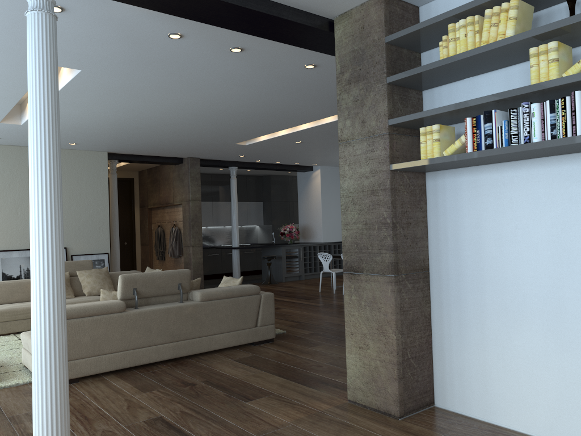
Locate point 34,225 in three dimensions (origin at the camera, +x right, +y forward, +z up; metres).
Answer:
(-1.39, 2.74, -0.04)

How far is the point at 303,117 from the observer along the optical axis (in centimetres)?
752

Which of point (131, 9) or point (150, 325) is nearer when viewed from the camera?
point (131, 9)

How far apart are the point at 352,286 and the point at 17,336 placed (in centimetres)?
519

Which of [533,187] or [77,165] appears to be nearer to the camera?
[533,187]

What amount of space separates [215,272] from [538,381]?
11447 millimetres

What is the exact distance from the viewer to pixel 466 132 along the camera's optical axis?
310 cm

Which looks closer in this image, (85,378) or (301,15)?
(301,15)

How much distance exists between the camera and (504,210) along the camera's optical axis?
330cm

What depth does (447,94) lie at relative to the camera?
3.62 meters

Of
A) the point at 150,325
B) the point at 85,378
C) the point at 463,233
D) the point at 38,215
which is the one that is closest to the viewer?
the point at 38,215

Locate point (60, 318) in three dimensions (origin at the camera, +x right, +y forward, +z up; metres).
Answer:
(-1.27, 2.78, -0.56)

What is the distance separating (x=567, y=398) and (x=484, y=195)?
1.34 meters

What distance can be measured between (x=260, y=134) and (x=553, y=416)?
6635 millimetres

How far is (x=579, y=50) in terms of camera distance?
2925mm

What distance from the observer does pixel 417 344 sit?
3650 millimetres

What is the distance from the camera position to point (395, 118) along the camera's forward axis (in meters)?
3.49

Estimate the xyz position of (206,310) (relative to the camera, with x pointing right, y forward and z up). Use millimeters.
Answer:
(-915, 5467, -1002)

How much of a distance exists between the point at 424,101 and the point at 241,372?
2953 mm

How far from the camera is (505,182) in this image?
329cm

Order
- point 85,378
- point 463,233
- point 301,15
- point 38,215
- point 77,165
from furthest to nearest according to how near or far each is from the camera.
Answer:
point 77,165
point 85,378
point 301,15
point 463,233
point 38,215

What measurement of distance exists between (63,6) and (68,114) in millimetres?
3501

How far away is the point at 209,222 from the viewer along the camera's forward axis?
1440 centimetres
